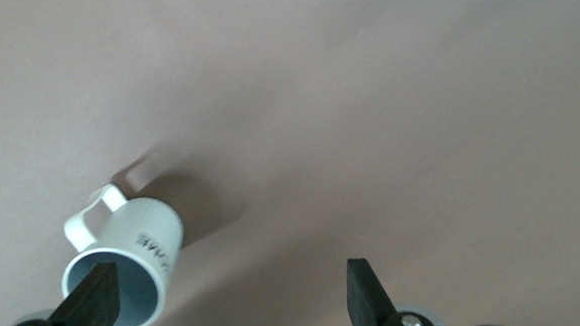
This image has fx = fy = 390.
Input: How far forward must the end effector still travel before its fingertips draw even with the mug in m? Format: JSON
Output: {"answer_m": 0.141}
Input: Are you pointing at the mug closely enough that the miss is under 0.04 m? Format: JSON
Output: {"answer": false}
